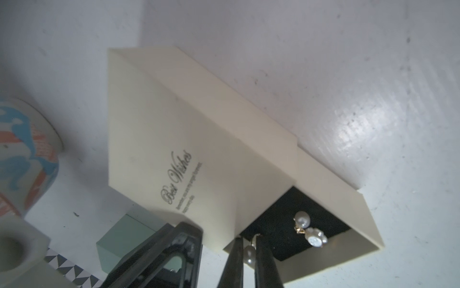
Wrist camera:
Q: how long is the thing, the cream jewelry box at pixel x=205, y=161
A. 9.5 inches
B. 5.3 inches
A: B
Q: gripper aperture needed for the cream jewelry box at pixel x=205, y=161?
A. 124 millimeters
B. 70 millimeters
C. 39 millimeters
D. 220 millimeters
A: B
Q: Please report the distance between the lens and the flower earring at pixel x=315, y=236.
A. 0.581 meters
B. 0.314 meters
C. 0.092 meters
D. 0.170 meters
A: C
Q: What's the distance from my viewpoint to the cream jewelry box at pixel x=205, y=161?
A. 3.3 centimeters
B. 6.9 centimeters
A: B
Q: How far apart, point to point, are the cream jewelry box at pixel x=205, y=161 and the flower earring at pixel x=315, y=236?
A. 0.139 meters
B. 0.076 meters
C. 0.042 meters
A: B
